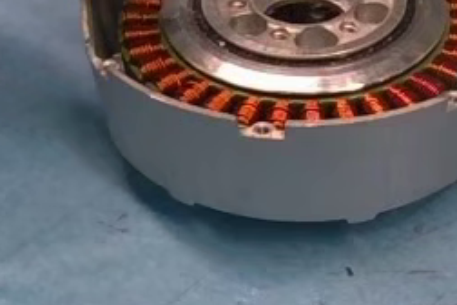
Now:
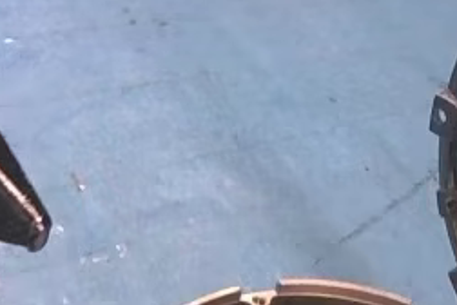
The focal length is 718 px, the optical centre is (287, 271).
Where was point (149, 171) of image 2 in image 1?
out of view
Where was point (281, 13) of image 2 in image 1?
out of view
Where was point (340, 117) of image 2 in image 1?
out of view
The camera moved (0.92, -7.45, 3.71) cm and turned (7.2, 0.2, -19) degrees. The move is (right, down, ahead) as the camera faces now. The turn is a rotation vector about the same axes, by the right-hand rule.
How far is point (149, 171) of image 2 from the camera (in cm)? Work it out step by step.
Match in image 1: out of view, so can't triangulate
Estimated depth ~ 21.0 cm
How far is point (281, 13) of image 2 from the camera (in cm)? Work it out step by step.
Match in image 1: out of view, so can't triangulate
Estimated depth ~ 29.3 cm
